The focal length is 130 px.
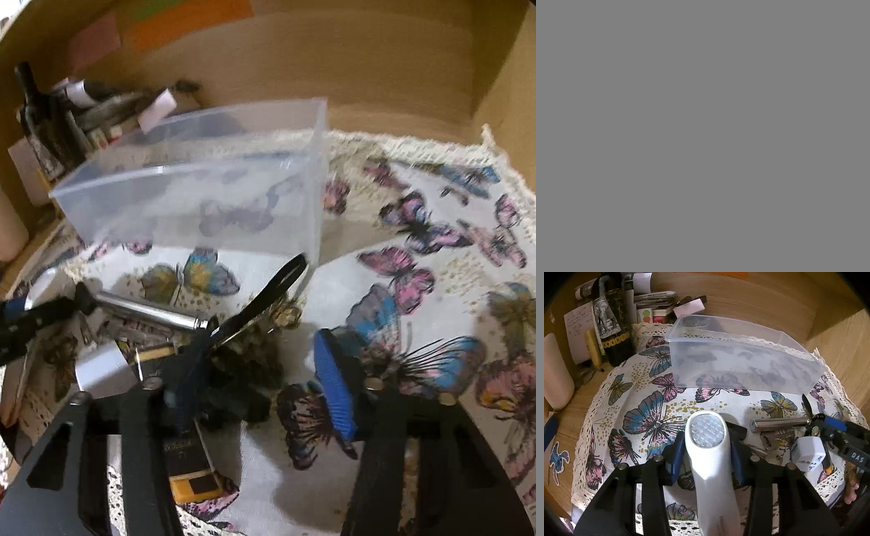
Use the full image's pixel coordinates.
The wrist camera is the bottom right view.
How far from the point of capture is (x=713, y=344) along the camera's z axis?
0.122m

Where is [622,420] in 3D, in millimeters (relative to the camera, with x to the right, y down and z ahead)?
(-101, 21, 124)

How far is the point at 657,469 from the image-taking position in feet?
0.216

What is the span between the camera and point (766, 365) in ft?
0.481

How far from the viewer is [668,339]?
113mm

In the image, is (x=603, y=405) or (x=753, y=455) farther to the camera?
(x=603, y=405)

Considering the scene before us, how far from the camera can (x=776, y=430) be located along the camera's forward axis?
143mm

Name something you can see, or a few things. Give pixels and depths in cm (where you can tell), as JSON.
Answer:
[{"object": "dark bottle", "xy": [615, 332], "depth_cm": 15.6}, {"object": "butterfly-print cloth", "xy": [635, 414], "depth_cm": 13.5}, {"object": "tube", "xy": [778, 424], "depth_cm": 14.3}, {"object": "pale cylinder", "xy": [554, 373]}, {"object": "empty clear plastic box", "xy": [739, 361]}, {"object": "white handheld torch", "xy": [709, 454], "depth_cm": 8.9}]

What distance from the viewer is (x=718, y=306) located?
0.288 meters

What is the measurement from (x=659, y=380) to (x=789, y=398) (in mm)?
218

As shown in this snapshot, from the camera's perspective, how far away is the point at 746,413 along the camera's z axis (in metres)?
0.155

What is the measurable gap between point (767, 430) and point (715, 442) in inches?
3.21

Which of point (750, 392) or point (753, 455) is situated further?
point (750, 392)

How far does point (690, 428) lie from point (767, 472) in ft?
0.230

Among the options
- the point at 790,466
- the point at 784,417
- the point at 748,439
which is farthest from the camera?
the point at 784,417

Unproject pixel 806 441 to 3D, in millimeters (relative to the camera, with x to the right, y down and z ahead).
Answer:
(114, 44, 105)

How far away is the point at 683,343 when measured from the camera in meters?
0.118

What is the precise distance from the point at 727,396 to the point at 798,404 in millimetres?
136
